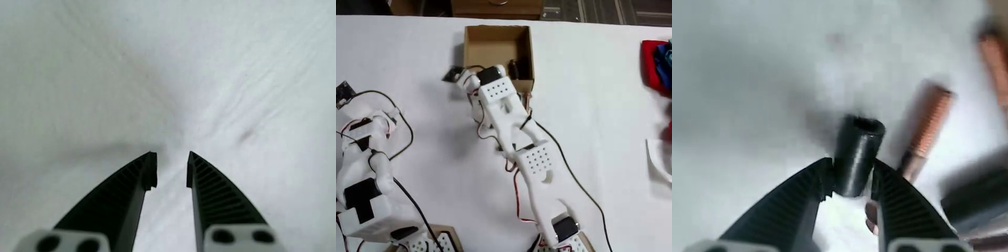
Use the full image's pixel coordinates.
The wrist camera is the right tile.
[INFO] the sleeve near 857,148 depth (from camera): 11 centimeters
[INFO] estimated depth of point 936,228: 9 centimeters
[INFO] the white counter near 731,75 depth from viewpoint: 11 centimeters
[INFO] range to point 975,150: 12 centimeters
